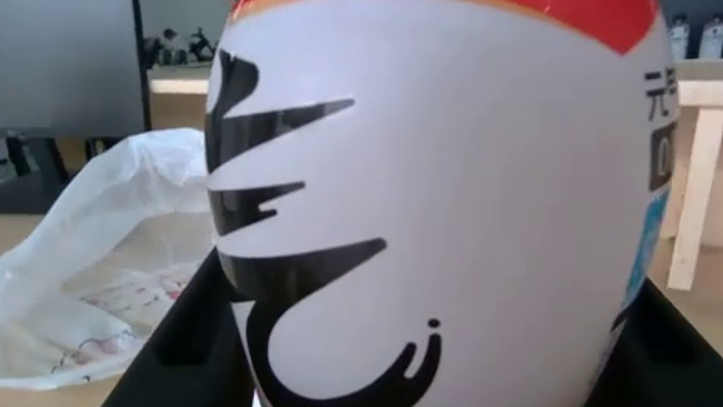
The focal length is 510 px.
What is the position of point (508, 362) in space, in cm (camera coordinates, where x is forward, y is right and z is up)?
(6.7, 2.0, -2.2)

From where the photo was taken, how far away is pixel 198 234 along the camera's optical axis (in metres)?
0.583

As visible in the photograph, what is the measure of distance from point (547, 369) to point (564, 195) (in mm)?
26

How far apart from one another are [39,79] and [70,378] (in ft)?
2.066

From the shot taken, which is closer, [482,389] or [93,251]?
[482,389]

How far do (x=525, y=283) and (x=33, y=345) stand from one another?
0.464 metres

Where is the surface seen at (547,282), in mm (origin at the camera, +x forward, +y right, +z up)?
(64, 24, -10)

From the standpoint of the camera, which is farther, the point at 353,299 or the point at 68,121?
the point at 68,121

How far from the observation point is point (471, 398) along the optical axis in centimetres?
6.9

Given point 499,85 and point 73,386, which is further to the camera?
point 73,386

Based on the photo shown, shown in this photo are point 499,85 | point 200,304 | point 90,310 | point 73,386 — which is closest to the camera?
point 499,85

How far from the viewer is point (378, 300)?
6.4cm

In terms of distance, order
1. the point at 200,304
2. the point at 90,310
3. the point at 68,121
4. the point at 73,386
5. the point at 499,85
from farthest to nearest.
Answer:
the point at 68,121 → the point at 90,310 → the point at 73,386 → the point at 200,304 → the point at 499,85

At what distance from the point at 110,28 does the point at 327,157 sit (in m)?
0.800

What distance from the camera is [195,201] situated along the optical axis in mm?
599

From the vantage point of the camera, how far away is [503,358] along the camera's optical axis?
67mm

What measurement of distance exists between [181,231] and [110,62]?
32.6 cm

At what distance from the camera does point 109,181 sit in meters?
0.558

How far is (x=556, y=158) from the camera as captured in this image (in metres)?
0.060

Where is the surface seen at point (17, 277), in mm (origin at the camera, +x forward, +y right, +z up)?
(455, -308, -67)

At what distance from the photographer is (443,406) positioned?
0.069 m

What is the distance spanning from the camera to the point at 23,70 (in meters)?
0.817

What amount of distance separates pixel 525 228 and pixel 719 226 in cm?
47.1
